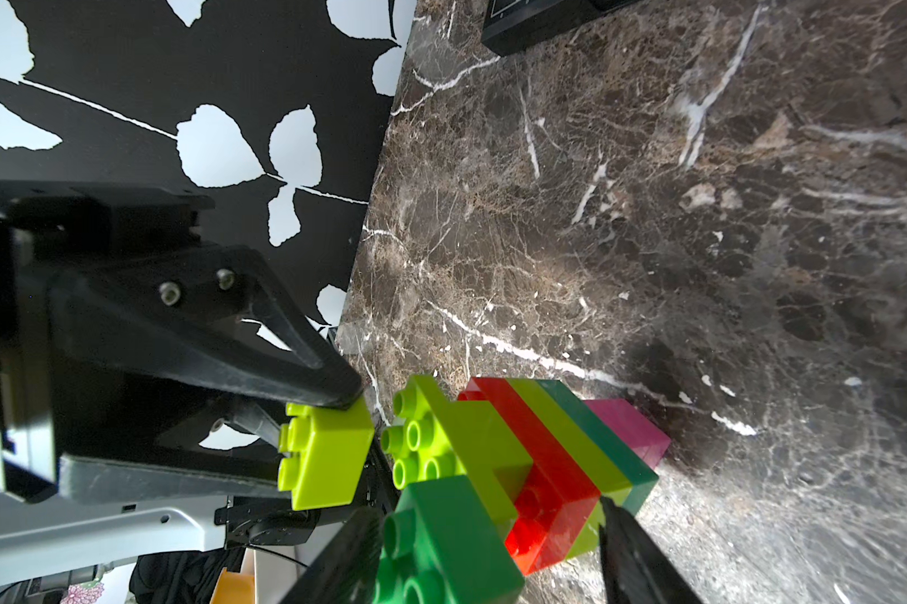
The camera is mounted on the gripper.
Shifting my gaze from the green toy block at [325, 439] to the red block at [559, 494] in this shot, do my eyes move left or right? right
Counting sideways only, which of the red block at [559, 494] or the green toy block at [325, 439] sits farther from the right side of the frame? the green toy block
